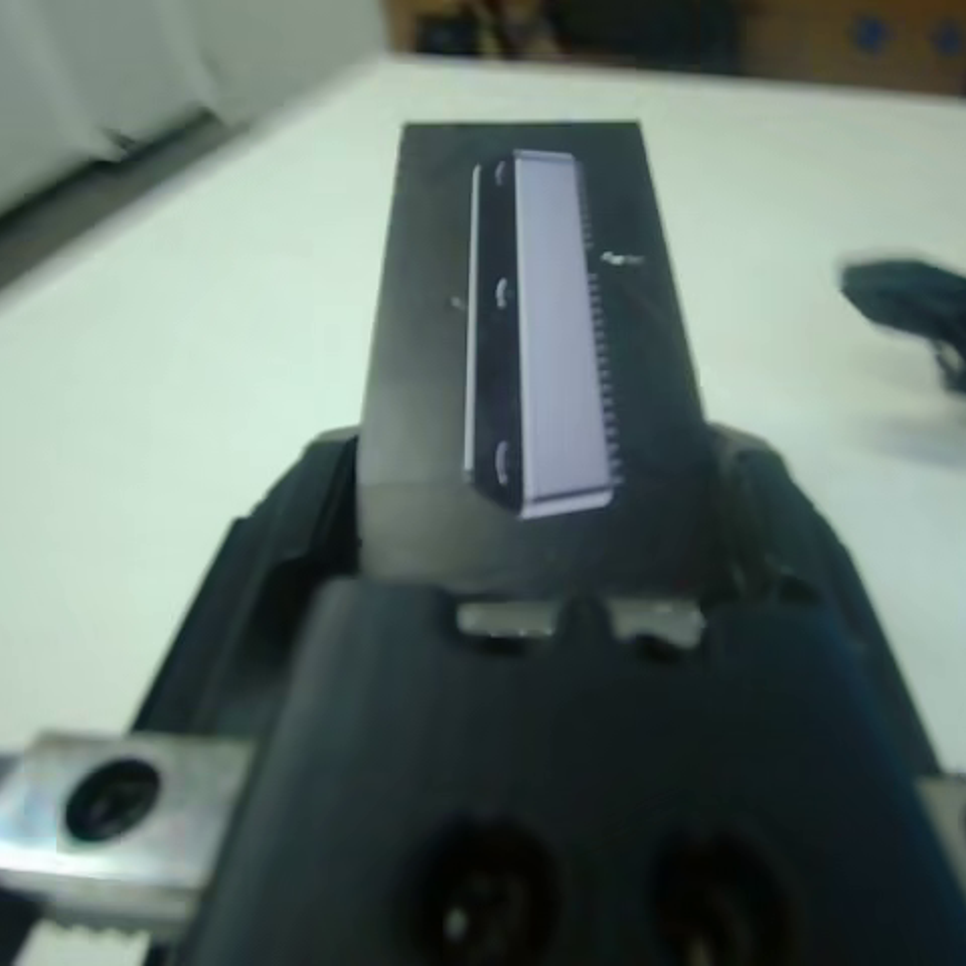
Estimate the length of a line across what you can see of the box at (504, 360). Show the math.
True size ~ 5.5 cm
Edge pixels: (371, 362), (689, 358)
Apparent size = sqrt((689 - 371)**2 + (362 - 358)**2) = 318 px
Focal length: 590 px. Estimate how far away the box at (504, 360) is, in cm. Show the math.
Distance from the camera = focal length * true size / apparent size = 590 * 5.5 / 318 = 10.2 cm
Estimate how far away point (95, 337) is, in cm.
43.5
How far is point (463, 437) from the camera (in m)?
0.096
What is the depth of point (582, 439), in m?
0.096
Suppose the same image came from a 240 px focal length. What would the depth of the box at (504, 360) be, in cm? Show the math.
Distance from the camera = focal length * true size / apparent size = 240 * 5.5 / 318 = 4.2 cm
